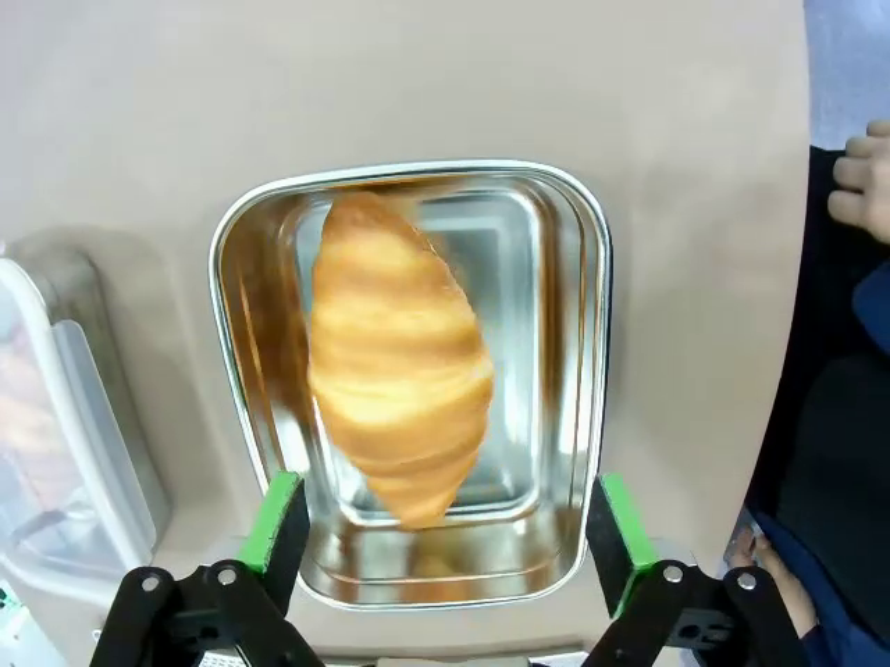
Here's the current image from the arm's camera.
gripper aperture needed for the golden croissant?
~7 cm.
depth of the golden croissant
~17 cm.
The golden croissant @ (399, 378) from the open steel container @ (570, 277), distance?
~7 cm.
